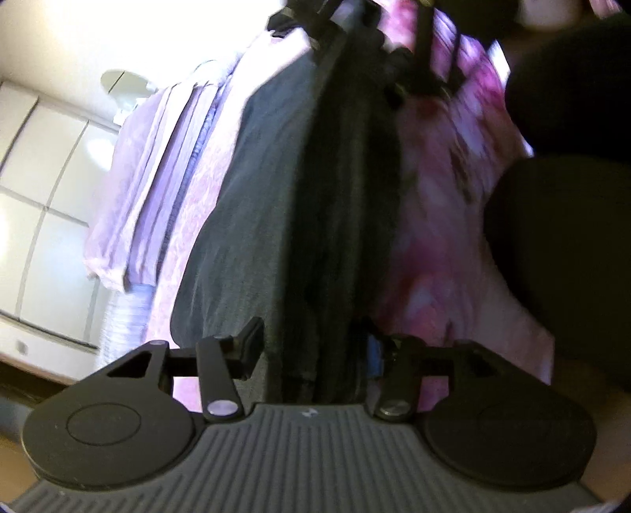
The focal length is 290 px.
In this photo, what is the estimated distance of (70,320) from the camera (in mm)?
1610

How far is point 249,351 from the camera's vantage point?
101 mm

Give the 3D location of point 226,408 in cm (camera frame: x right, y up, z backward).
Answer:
(-2.2, -3.5, -6.2)

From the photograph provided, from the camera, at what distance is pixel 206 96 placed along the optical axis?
814 mm

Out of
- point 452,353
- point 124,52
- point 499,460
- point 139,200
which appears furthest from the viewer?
point 124,52

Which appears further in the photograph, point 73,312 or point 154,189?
point 73,312

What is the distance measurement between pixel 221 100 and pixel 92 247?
25.06 inches

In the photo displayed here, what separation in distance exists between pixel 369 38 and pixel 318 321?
151 mm

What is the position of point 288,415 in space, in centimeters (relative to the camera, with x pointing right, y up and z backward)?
(-0.7, -3.5, -6.1)

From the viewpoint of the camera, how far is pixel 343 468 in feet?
0.149

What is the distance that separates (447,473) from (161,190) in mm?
880

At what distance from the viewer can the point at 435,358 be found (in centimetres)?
8.4

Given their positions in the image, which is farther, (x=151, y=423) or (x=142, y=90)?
(x=142, y=90)

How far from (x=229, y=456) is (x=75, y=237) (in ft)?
7.809

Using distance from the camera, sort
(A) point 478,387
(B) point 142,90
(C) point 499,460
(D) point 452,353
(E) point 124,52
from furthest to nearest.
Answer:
(B) point 142,90 → (E) point 124,52 → (D) point 452,353 → (A) point 478,387 → (C) point 499,460

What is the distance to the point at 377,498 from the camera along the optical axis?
0.038 meters

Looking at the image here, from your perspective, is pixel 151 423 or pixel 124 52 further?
pixel 124 52

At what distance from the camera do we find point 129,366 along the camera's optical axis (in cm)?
7.5

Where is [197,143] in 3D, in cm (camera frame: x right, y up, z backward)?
(-38.9, 38.0, -83.9)

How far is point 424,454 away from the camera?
1.88 inches

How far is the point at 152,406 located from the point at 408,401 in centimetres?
6.2

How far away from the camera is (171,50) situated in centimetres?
109.9
